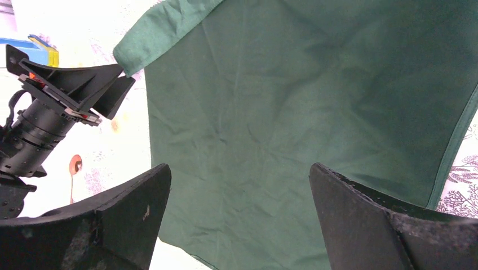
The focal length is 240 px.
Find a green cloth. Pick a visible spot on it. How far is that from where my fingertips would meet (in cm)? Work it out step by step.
Where the fingertips would meet: pixel (240, 167), depth ≈ 14.9 cm
Green cloth: pixel (294, 84), depth ≈ 27.6 cm
Forward = object depth - fingertip depth = 27.6 - 14.9 = 12.7 cm
Right of the fingertips ≈ 6.1 cm
Down from the fingertips ≈ -7.9 cm
Distance = √(forward² + right² + down²) = √(12.7² + 6.1² + (-7.9)²) = 16.2 cm
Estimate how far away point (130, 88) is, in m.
0.396
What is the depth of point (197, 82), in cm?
35.1
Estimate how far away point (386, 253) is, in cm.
7.0
